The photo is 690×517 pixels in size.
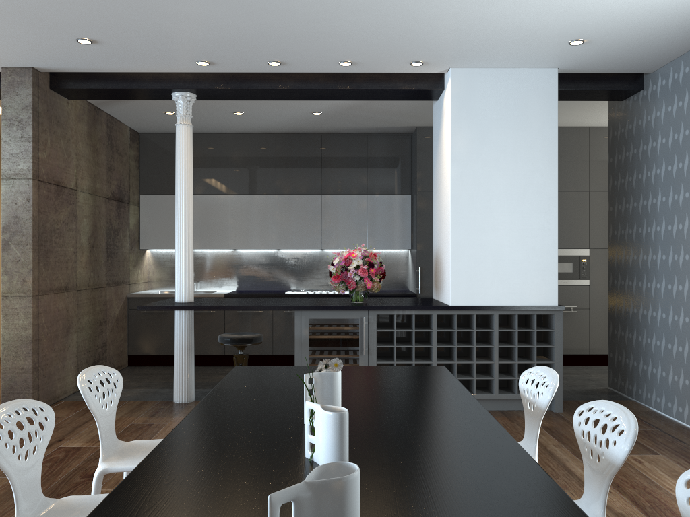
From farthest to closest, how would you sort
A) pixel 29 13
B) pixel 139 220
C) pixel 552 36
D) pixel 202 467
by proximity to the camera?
pixel 139 220 > pixel 552 36 > pixel 29 13 > pixel 202 467

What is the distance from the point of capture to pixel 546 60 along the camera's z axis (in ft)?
16.4

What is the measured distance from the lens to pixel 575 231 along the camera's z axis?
24.4 ft

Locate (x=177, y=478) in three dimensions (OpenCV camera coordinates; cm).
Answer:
(-47, 61, 167)

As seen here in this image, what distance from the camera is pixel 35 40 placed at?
14.8ft

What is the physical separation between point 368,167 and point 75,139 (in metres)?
3.55

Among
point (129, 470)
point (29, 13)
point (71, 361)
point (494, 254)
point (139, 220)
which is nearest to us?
point (129, 470)

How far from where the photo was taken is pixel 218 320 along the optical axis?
24.3 feet

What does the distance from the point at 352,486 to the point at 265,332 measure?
6278mm

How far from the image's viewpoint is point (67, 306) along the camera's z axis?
5.80 metres

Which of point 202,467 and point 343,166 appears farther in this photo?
point 343,166

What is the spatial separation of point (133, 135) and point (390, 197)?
3.39m

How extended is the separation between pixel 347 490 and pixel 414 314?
403 centimetres

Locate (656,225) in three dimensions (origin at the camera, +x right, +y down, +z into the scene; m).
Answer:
(2.73, -0.29, 5.24)

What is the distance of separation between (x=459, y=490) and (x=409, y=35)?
3628 mm

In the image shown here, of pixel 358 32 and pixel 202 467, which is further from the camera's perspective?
pixel 358 32

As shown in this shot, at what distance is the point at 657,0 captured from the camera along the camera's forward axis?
3814mm

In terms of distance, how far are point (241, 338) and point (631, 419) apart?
3.49m

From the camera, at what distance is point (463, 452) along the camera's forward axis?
74.7 inches

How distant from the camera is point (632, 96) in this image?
567 centimetres

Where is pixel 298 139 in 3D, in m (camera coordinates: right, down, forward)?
(-0.61, -1.56, 7.84)

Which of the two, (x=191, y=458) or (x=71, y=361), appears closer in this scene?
(x=191, y=458)

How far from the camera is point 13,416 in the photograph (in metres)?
2.08
